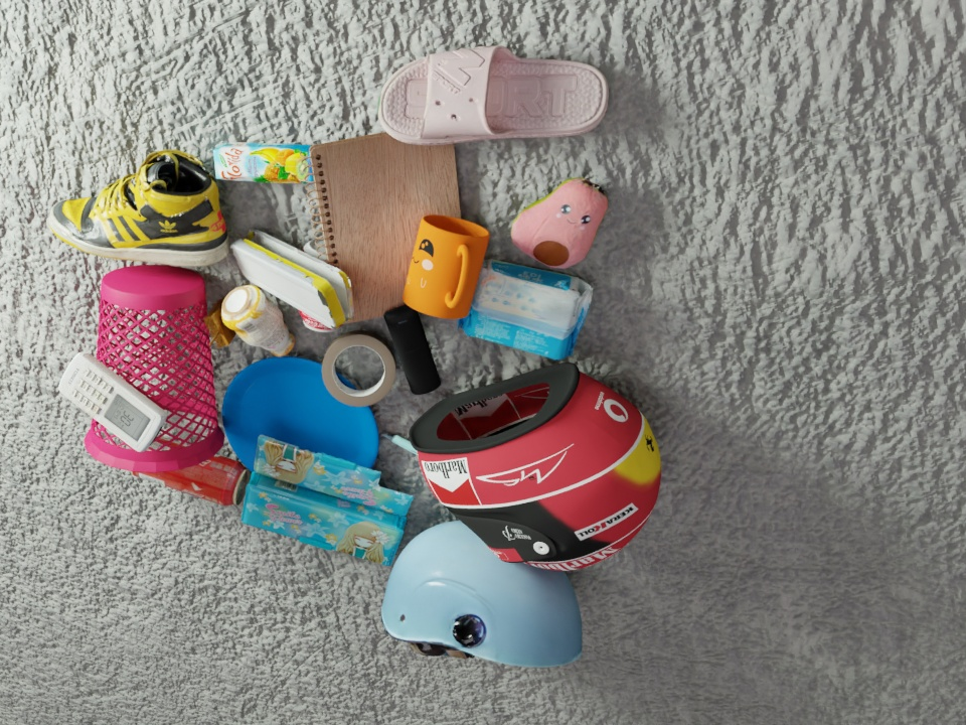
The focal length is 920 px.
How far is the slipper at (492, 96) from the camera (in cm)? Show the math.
Edge pixels: (379, 100), (607, 86)
True size across the view ≈ 23.5 cm
Size in the image = √((607 - 379)² + (100 - 86)²) = 228 px
Depth = focal length × true size / size in the image = 920 × 23.5 / 228 = 94.8 cm
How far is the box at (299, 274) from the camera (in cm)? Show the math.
Edge pixels: (233, 242), (352, 316)
True size across the view ≈ 16.5 cm
Size in the image = √((352 - 233)² + (316 - 242)²) = 140 px
Depth = focal length × true size / size in the image = 920 × 16.5 / 140 = 108.4 cm
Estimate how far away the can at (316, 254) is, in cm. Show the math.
Edge pixels: (306, 241), (318, 332)
True size across the view ≈ 11.1 cm
Size in the image = √((318 - 306)² + (332 - 241)²) = 92 px
Depth = focal length × true size / size in the image = 920 × 11.1 / 92 = 111.0 cm
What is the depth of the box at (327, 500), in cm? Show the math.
Edge pixels: (250, 479), (404, 525)
True size across the view ≈ 22.3 cm
Size in the image = √((404 - 250)² + (525 - 479)²) = 161 px
Depth = focal length × true size / size in the image = 920 × 22.3 / 161 = 127.4 cm
